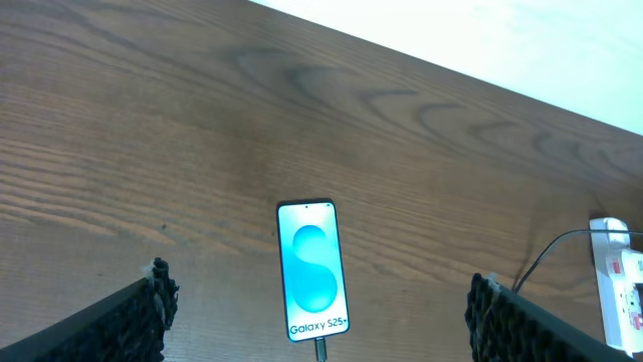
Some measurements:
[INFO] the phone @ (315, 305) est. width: 0.08m
